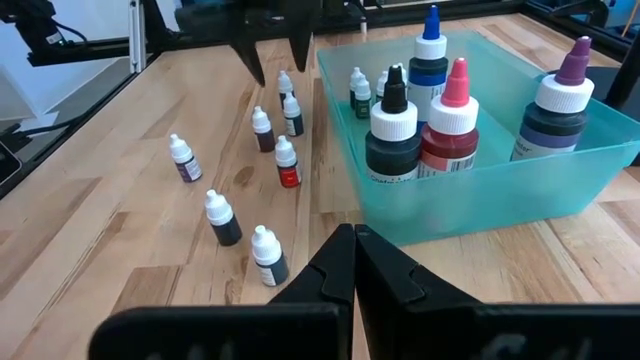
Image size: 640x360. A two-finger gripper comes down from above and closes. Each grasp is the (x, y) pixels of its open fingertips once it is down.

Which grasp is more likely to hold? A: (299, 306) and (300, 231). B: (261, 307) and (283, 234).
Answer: B

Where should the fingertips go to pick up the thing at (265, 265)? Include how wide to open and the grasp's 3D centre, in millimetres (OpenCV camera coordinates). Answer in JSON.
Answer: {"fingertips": [[244, 278], [300, 257]], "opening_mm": 39, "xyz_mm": [-34, 57, 215]}

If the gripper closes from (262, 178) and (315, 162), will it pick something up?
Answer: Yes

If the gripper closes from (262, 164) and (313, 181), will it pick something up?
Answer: Yes

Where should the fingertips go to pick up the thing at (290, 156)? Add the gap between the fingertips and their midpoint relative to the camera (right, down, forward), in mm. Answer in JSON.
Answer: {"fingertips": [[268, 175], [310, 166]], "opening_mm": 39, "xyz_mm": [-30, -10, 290]}

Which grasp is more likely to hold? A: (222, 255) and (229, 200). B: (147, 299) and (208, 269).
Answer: A

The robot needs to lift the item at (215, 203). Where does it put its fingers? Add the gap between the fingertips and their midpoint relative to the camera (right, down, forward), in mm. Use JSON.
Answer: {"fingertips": [[200, 237], [251, 215]], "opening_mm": 39, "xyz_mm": [-73, 33, 244]}

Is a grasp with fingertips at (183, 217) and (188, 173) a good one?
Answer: No

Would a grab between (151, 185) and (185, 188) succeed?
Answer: No

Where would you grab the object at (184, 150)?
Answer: [[171, 165], [203, 167]]

